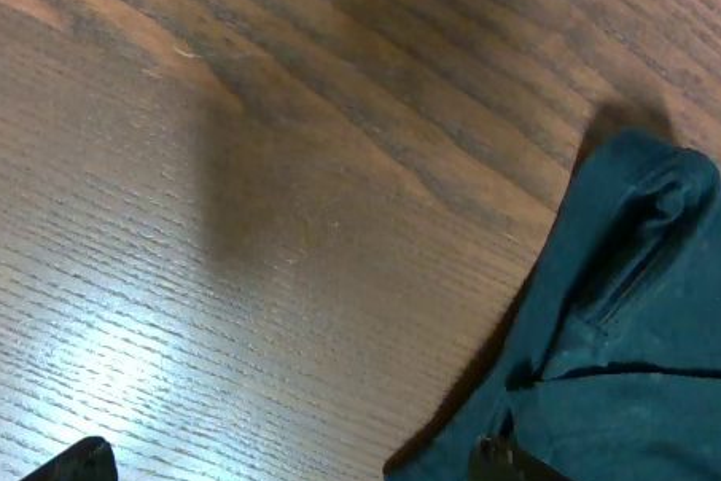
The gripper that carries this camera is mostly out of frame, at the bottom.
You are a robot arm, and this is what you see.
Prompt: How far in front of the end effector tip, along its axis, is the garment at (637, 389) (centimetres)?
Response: 9.4 cm

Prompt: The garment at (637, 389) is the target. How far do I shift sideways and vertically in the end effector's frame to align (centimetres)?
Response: right 13.8 cm, down 5.7 cm

